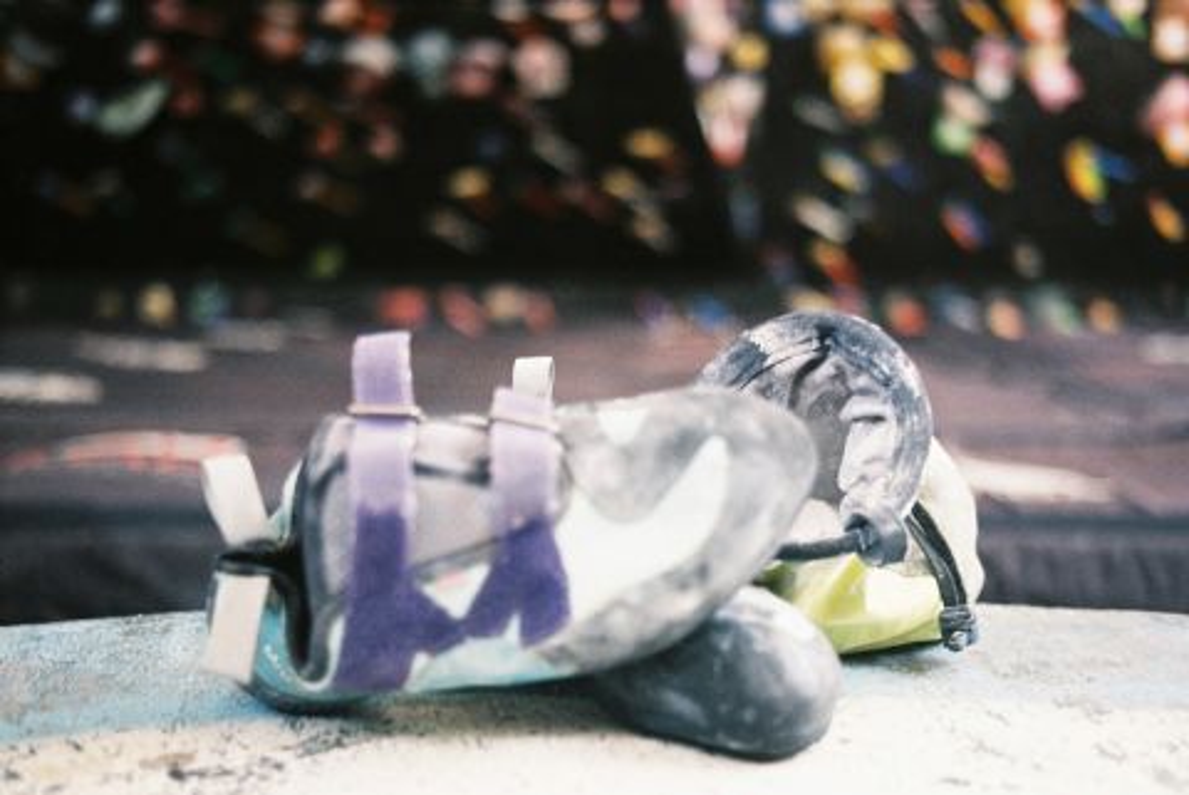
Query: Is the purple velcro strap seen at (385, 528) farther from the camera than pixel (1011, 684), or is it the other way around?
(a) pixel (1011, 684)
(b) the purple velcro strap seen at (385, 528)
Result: (a) pixel (1011, 684)
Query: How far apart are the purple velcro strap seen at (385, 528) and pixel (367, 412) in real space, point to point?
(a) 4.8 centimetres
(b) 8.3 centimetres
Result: (a) 4.8 centimetres
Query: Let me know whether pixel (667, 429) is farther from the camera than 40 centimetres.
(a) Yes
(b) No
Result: (a) Yes
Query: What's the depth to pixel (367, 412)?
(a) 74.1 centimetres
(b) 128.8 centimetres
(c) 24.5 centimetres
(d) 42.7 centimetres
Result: (a) 74.1 centimetres
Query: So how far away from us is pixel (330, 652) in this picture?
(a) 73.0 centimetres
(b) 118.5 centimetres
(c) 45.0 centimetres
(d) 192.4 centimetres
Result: (a) 73.0 centimetres
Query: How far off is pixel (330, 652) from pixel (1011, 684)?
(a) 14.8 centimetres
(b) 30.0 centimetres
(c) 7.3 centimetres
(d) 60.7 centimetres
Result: (b) 30.0 centimetres
